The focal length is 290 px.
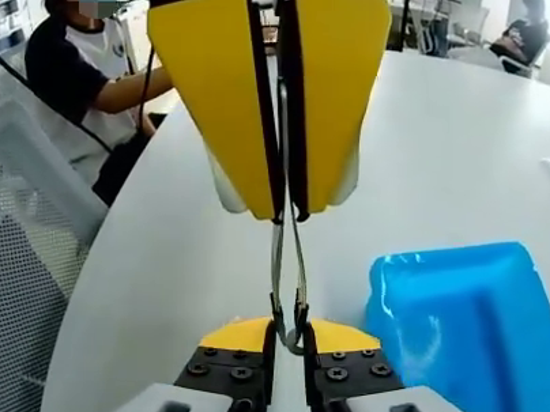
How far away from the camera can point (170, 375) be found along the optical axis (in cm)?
15.6

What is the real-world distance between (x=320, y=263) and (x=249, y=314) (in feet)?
0.22

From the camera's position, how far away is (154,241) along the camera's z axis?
0.23 meters

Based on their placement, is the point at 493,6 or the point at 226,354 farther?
the point at 493,6

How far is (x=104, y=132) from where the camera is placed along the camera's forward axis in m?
0.63

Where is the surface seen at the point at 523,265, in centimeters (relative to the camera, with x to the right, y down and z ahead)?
(16.9, 4.5, 14.0)

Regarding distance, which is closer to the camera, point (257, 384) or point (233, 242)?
point (257, 384)

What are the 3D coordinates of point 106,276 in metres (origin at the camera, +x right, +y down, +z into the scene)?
(-0.143, 0.061, 0.210)

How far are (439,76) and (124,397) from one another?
694 millimetres

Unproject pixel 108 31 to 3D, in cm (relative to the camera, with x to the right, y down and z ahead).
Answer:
(-47.4, -47.2, 59.4)

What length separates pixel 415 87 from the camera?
441 mm

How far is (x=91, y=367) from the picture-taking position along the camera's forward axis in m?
0.15

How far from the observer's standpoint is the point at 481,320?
0.16 meters

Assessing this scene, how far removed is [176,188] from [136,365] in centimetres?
17.7

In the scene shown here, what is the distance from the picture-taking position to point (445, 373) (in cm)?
14.1

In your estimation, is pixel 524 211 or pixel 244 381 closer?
pixel 244 381

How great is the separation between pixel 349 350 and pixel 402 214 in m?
0.19

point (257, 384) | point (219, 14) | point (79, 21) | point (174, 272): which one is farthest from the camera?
point (79, 21)

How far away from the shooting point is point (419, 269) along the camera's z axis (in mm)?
154

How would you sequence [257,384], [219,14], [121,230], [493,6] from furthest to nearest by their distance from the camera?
[493,6]
[121,230]
[257,384]
[219,14]

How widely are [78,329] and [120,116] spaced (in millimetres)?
656

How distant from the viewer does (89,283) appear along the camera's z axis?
204mm

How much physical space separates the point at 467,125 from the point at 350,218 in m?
0.28
